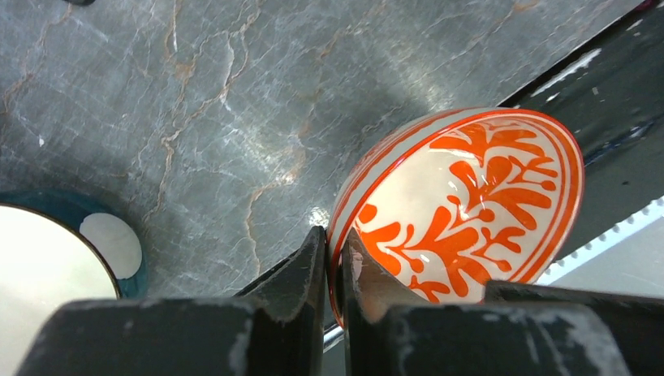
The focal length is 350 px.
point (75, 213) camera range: 0.186 m.
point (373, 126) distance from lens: 0.224 m.
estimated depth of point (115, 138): 0.227 m.
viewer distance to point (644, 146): 0.223 m.
